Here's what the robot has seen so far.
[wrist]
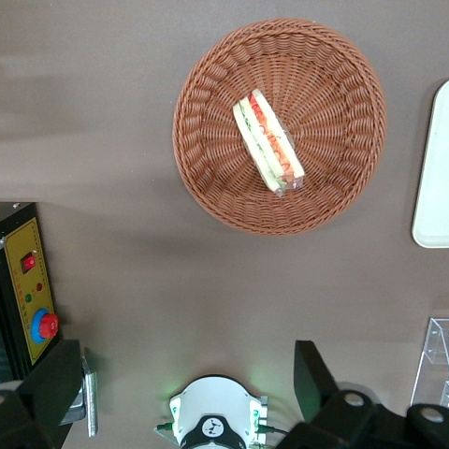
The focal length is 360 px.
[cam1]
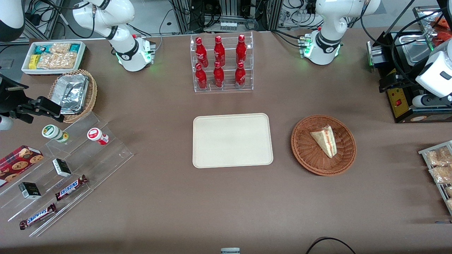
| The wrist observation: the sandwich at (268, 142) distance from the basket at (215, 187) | 0.129 meters |
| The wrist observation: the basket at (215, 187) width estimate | 0.292 meters |
